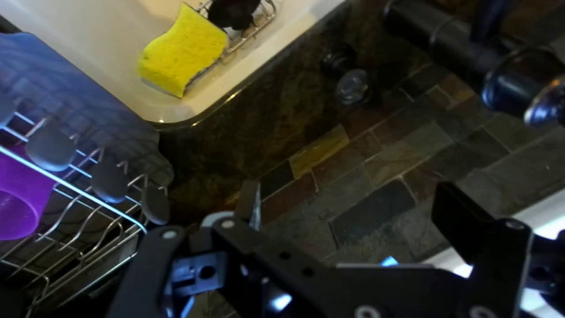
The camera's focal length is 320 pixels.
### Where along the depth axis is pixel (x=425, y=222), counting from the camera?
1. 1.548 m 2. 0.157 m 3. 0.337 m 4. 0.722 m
3

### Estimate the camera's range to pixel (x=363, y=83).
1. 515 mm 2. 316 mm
2

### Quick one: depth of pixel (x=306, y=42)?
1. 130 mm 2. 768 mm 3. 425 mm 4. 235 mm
3

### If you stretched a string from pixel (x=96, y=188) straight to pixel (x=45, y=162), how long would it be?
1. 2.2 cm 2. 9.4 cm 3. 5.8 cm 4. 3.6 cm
3

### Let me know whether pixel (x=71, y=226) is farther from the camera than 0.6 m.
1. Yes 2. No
2

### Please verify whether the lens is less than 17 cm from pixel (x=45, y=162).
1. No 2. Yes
1

